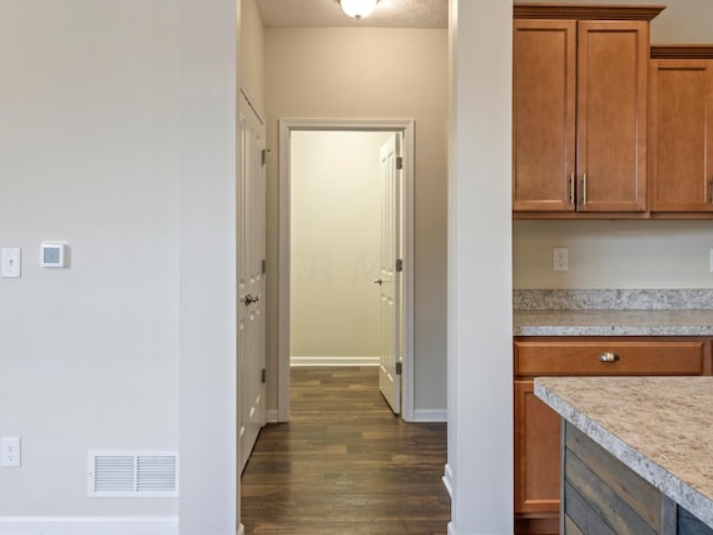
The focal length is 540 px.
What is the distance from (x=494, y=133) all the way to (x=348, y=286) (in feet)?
11.9

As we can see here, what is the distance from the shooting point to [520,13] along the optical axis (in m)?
2.31

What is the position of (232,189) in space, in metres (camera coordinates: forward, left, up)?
(2.05, 0.47, 0.29)

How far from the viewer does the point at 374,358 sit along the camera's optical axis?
565 centimetres

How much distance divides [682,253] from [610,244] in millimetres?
381

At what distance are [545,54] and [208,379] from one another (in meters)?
1.94

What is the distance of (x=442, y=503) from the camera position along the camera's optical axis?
2.60m

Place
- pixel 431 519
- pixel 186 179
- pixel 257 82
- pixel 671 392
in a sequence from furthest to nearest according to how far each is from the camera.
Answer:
pixel 257 82, pixel 431 519, pixel 186 179, pixel 671 392

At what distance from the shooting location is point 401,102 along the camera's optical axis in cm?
376

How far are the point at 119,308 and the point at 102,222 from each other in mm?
362

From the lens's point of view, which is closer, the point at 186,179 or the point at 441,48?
the point at 186,179

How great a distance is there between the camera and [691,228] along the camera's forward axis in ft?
9.10

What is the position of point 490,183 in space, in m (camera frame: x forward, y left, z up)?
(2.13, -0.52, 0.33)

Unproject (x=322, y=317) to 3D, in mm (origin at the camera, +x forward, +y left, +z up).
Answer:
(5645, 352, -520)

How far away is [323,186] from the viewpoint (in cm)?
561

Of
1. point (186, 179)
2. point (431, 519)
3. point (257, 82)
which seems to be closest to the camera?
point (186, 179)

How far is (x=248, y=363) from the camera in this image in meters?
3.07

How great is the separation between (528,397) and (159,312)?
1.53 metres

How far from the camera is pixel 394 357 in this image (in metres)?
3.98

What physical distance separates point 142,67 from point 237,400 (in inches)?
55.2

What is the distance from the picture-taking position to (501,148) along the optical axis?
2.13 metres

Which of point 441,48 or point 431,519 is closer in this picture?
point 431,519

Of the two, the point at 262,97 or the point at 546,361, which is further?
the point at 262,97
